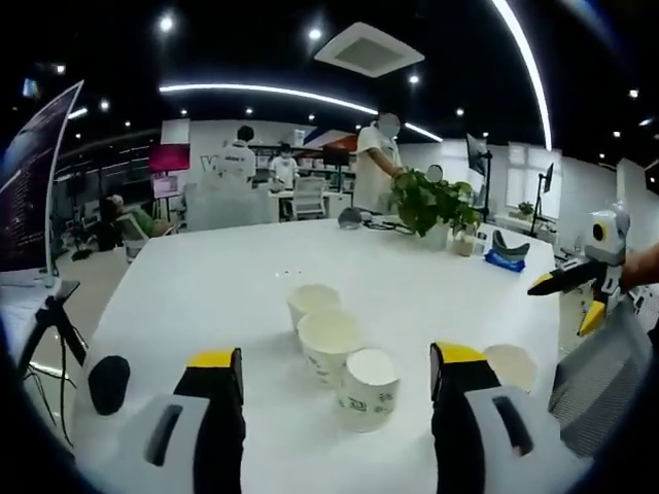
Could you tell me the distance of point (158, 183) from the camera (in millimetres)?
1989

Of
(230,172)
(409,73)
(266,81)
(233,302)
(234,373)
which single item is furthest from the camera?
(266,81)

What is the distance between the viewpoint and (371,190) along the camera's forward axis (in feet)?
5.26

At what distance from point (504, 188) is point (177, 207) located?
24.914ft

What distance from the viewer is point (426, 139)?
5351 millimetres

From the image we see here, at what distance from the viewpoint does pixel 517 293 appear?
0.44 m

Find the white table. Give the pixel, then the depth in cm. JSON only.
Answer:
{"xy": [206, 298], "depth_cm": 39.0}

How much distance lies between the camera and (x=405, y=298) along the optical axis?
0.45 meters

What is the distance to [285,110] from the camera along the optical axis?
4.52 metres

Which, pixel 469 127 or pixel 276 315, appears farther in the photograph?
pixel 469 127

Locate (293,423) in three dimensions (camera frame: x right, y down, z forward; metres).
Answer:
(-0.044, 0.192, 0.175)

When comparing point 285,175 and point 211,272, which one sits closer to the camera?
point 211,272

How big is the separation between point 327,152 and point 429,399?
169.12 inches

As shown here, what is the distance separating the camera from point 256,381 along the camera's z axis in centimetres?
22.7

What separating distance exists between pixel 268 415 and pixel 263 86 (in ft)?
13.24

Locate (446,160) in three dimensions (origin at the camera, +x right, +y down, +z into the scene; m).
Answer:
(3.081, -2.381, 5.087)

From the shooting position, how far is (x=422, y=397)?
0.21 m

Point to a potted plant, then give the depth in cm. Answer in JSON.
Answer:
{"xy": [432, 201], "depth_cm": 70.5}

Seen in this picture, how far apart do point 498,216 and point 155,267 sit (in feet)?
14.04

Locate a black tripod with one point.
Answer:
[51,314]
